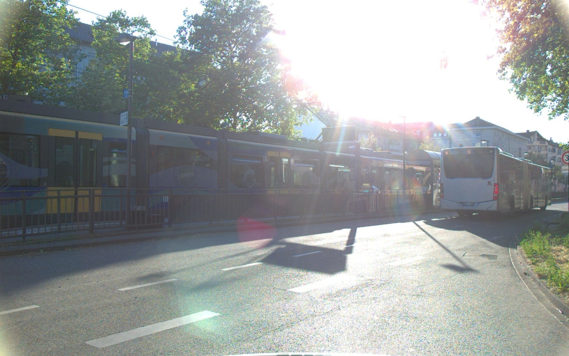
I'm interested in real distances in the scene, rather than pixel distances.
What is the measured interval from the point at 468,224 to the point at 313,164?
23.6 feet

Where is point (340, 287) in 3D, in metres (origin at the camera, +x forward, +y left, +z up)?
(6.71, -0.73, -1.50)

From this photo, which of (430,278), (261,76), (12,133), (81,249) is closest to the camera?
(430,278)

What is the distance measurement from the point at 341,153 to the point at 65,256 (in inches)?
660

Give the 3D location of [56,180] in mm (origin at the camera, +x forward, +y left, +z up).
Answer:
(12472, 6056, -139)

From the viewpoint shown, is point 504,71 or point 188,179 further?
point 504,71

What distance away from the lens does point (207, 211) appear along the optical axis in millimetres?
13194

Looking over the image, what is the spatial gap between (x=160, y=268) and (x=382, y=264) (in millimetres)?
3982

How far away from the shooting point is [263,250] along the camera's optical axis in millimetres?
10084

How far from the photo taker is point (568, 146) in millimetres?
23012

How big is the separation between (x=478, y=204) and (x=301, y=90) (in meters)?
21.3

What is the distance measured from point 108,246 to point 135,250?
2.26 feet

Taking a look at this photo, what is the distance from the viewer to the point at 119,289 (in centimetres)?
657

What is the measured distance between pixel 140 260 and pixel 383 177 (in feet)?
67.2

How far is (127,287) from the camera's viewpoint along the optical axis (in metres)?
6.64

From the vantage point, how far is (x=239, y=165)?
59.1 ft

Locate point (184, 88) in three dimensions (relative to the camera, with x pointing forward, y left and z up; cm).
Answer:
(3705, 814, 638)

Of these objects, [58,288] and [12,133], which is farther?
[12,133]

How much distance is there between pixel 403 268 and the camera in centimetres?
847

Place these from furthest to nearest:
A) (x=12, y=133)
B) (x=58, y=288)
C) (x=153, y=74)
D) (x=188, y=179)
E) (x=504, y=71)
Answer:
(x=153, y=74) > (x=504, y=71) > (x=188, y=179) > (x=12, y=133) > (x=58, y=288)

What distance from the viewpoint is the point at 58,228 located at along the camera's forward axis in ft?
38.1

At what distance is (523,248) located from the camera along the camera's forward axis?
11094 millimetres
